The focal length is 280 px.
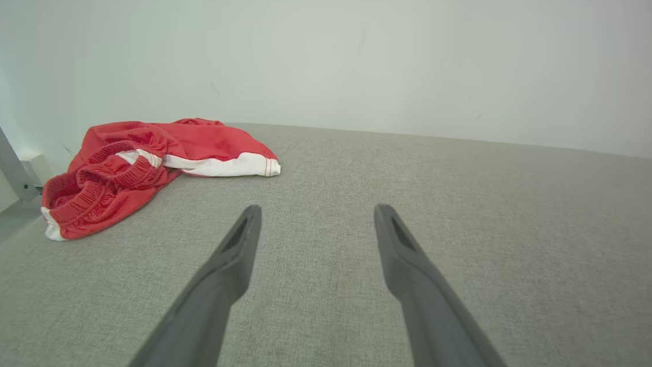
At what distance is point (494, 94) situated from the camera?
59.9 cm

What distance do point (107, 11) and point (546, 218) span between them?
83.1 centimetres

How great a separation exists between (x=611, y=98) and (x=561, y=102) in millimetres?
101

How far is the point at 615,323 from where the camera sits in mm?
187

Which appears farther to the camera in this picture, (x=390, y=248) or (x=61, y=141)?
(x=61, y=141)

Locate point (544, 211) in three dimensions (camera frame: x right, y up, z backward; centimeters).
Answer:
(22.2, -2.9, -28.5)

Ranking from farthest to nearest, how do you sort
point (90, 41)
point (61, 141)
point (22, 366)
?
point (61, 141)
point (90, 41)
point (22, 366)

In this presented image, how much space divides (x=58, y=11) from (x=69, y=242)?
64.3cm

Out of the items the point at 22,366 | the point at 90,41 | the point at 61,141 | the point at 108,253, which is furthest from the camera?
the point at 61,141

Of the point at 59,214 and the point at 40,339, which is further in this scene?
the point at 59,214

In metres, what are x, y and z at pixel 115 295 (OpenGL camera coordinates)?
(-0.155, -0.082, -0.189)

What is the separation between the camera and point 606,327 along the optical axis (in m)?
0.185

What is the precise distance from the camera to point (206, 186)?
299 mm

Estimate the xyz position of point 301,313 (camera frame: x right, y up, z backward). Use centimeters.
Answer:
(-1.7, -8.9, -18.5)

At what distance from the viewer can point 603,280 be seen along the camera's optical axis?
0.217m

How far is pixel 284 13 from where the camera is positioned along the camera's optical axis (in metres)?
0.557

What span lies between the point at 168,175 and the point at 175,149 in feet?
0.102

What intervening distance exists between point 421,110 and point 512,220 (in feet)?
1.321

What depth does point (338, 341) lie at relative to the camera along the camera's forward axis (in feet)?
0.563

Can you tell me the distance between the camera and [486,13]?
0.537m

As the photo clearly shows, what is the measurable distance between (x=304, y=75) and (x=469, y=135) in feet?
1.267

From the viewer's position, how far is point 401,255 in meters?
0.083

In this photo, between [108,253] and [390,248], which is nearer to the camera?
[390,248]
